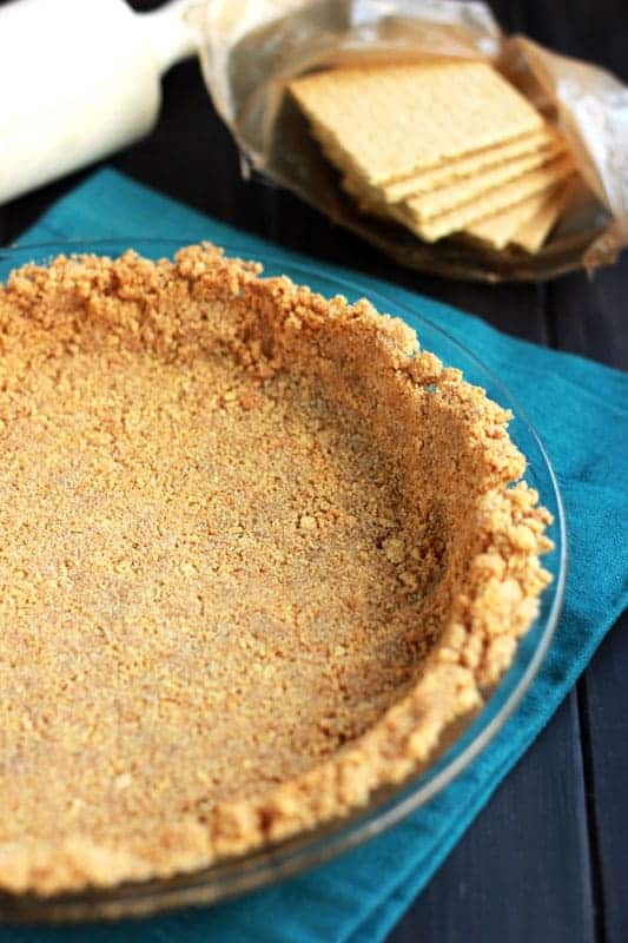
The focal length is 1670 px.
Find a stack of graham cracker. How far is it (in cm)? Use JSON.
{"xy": [441, 150], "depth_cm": 57.8}
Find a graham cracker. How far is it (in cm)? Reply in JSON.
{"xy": [411, 116], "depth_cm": 59.3}
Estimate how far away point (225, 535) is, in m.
0.492
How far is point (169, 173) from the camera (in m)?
0.633
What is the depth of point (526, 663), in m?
0.438
